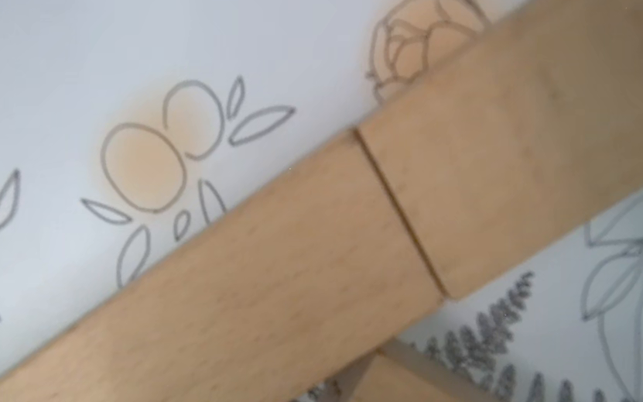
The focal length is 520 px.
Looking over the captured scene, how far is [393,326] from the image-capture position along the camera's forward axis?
0.224 feet

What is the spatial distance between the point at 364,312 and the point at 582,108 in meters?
0.034

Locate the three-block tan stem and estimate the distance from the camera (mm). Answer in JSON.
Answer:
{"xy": [162, 352], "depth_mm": 66}

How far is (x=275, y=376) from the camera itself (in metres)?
0.068

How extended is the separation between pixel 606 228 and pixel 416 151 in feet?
0.122

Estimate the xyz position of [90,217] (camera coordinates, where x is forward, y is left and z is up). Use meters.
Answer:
(0.078, 0.036, -0.003)

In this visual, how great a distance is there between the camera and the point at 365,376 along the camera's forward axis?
0.069 meters

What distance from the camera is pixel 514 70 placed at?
0.220 ft

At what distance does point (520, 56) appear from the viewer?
0.220ft

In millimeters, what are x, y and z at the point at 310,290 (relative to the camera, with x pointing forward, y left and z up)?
(67, 1, -11)

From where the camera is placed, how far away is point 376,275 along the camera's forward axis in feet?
0.222

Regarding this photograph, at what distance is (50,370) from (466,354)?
0.064m

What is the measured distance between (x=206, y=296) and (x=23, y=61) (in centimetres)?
4.2

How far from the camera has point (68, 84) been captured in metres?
0.077

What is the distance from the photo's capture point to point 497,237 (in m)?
0.068
